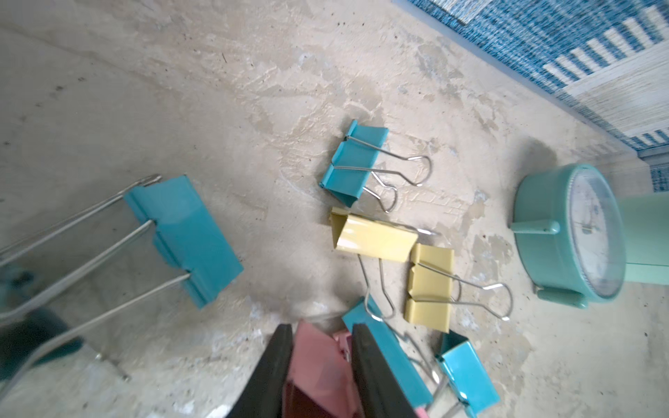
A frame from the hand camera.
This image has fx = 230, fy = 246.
### How long is the blue clip seen at (191, 244) physically?
Approximately 48 mm

### What's nearer the camera in this picture, the teal binder clip seen at (347, 175) or the blue clip seen at (191, 244)?
The blue clip

